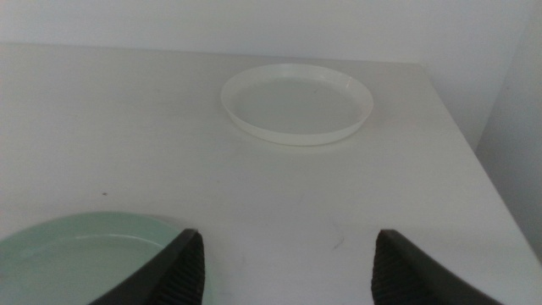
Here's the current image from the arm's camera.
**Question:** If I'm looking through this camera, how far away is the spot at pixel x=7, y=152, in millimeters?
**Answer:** about 386 mm

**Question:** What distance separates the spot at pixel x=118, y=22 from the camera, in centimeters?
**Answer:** about 60.5 cm

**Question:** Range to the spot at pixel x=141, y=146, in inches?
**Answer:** about 16.4 in

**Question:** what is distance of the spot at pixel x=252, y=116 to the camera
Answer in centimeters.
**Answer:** about 48.1 cm

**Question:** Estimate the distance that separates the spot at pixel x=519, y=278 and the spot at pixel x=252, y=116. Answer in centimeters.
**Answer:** about 31.7 cm

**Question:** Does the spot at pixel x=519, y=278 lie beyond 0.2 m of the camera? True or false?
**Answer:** true

